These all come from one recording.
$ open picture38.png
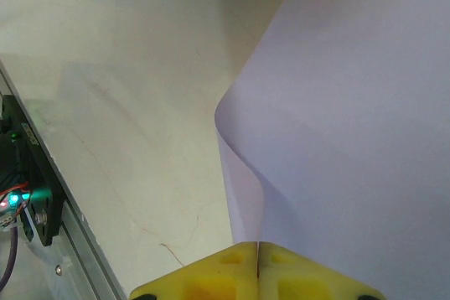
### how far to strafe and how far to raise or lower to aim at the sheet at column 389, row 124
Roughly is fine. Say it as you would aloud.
thirty-seven millimetres right and thirty-five millimetres up

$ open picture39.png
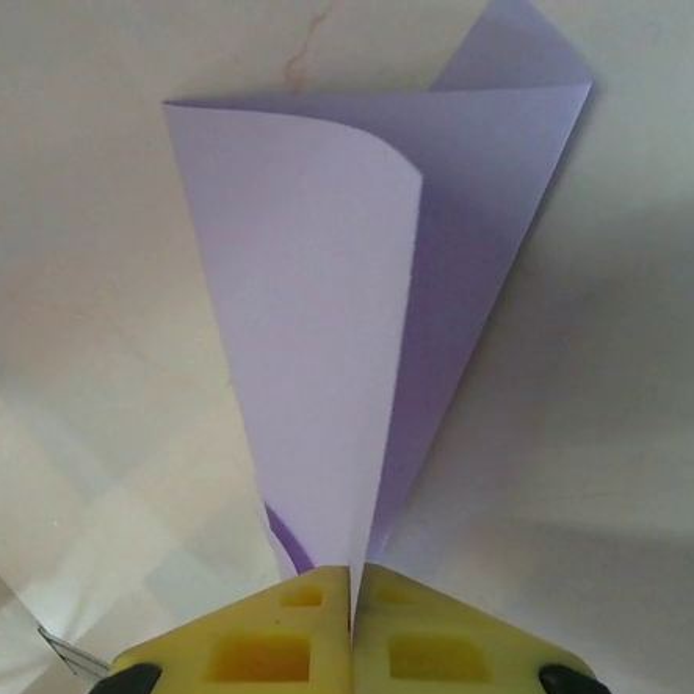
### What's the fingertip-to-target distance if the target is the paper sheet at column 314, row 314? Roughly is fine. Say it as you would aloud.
fifty-four millimetres

